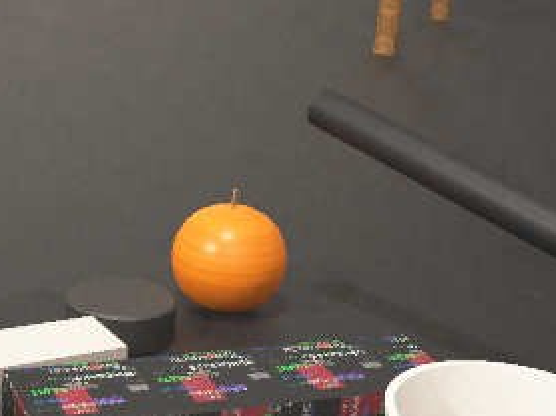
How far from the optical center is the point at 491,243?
80.3cm

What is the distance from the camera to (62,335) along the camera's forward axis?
51.8cm

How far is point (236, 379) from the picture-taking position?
475 millimetres

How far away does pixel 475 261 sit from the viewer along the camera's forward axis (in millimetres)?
764
